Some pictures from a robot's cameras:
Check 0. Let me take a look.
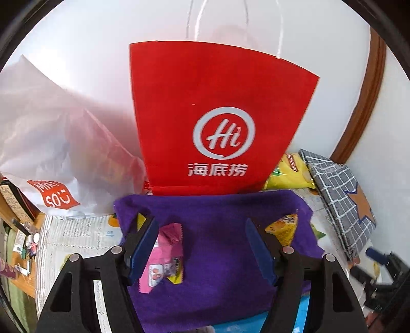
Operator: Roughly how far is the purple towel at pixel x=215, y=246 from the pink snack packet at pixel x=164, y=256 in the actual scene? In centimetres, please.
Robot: Around 10.4 cm
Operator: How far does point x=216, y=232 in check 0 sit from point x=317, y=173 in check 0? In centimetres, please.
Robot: Around 29.8 cm
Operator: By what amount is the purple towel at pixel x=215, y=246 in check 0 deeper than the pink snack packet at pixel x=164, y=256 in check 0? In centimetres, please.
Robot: Around 7.5 cm
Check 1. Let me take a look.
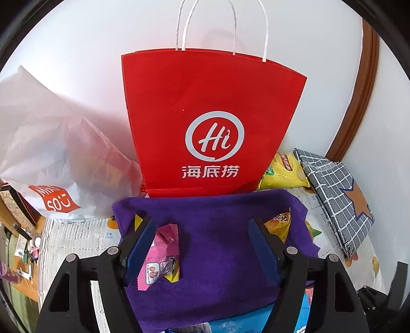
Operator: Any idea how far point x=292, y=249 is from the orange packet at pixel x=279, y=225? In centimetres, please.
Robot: Around 19.7 cm
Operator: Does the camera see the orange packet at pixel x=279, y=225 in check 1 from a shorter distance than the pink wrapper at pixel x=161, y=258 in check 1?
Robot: No
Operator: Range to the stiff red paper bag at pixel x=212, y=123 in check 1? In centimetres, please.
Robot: Around 19.3 cm
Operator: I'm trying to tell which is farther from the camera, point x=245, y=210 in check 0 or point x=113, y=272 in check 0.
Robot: Point x=245, y=210 in check 0
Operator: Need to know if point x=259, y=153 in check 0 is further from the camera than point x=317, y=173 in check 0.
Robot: No
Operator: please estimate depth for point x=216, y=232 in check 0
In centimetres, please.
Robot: Around 26.5 cm
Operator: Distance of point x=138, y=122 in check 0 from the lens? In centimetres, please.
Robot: Around 16.8 cm
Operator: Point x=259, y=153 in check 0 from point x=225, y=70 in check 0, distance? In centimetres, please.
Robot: Around 13.7 cm
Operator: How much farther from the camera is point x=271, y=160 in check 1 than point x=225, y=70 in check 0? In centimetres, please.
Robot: 12.6 cm
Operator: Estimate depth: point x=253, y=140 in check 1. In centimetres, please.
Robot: Around 22.2 cm
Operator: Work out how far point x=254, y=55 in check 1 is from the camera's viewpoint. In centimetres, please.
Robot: Around 23.2 cm
